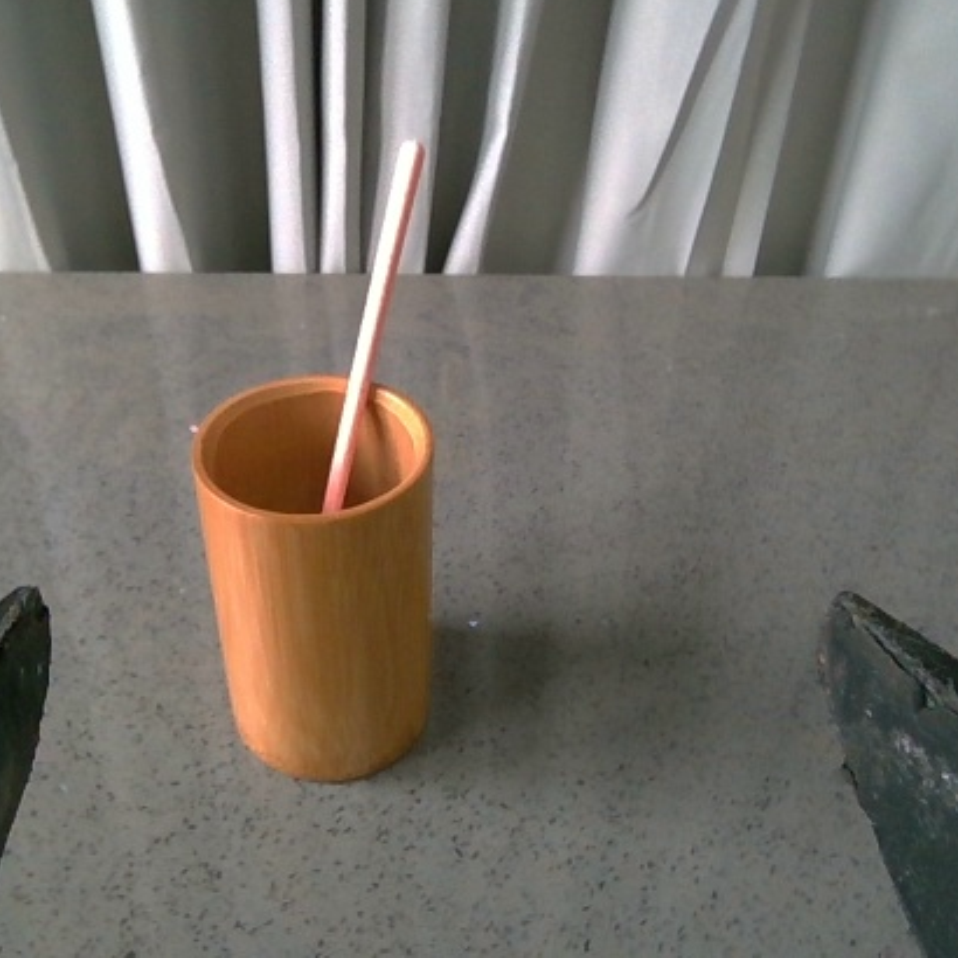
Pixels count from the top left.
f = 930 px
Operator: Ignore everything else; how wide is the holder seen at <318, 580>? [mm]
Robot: 73 mm
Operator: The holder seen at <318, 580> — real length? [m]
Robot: 0.149 m
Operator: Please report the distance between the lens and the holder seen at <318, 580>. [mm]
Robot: 289 mm
